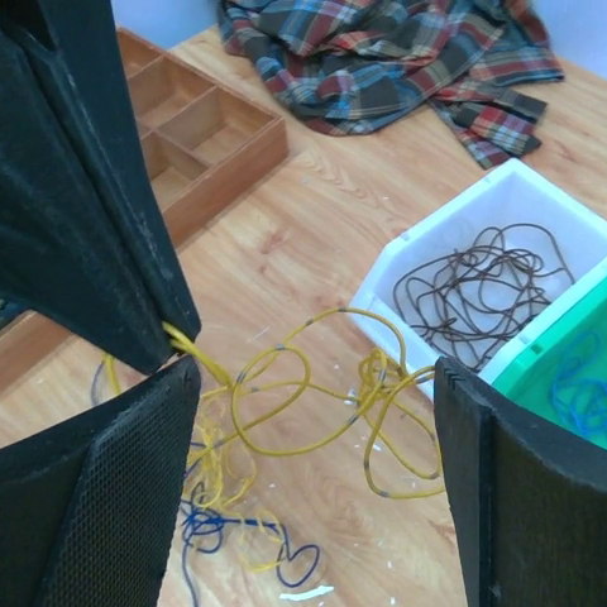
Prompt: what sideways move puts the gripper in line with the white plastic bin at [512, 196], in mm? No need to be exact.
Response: right: 145 millimetres

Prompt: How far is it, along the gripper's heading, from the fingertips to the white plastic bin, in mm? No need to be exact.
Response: approximately 264 millimetres

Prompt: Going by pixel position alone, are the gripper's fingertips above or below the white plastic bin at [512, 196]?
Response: below

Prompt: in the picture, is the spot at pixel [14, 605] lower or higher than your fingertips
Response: lower

